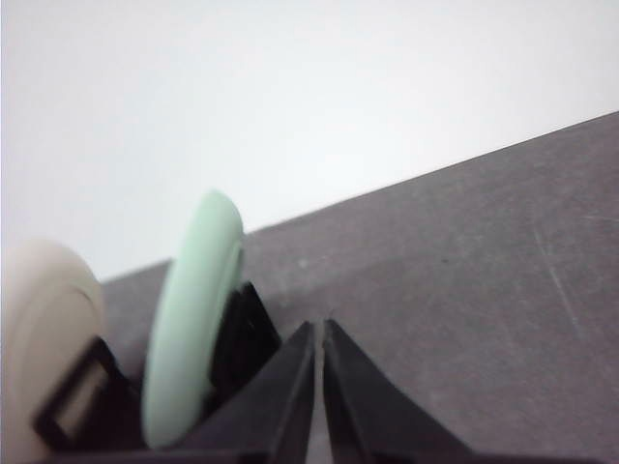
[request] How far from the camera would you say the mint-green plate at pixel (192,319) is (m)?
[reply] 0.271 m from the camera.
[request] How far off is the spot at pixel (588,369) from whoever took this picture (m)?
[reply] Maybe 0.288 m.
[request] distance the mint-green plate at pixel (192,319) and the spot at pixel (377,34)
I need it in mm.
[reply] That's roughly 544 mm.
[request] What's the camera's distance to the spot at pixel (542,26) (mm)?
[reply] 631 mm, roughly.
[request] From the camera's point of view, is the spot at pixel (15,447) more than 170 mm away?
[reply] Yes
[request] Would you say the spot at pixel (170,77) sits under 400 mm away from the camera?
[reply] No
